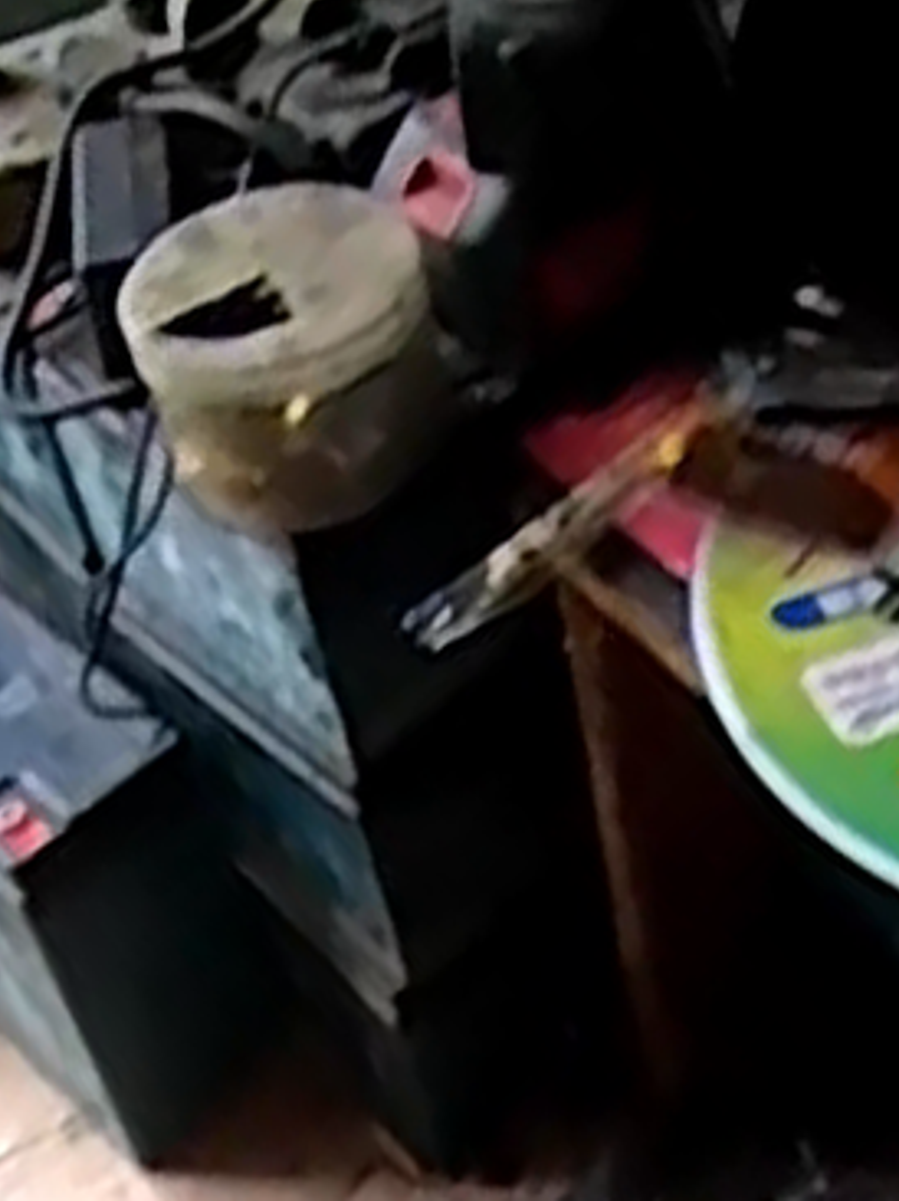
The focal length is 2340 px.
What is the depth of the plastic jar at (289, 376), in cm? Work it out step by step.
Opposite edges: (246, 190), (334, 525)
True size ≈ 10.1 cm
Apparent size = √((334 − 246)² + (525 − 190)²) = 346 px
Depth = focal length × true size ÷ apparent size = 2340 × 10.1 ÷ 346 = 68.3 cm
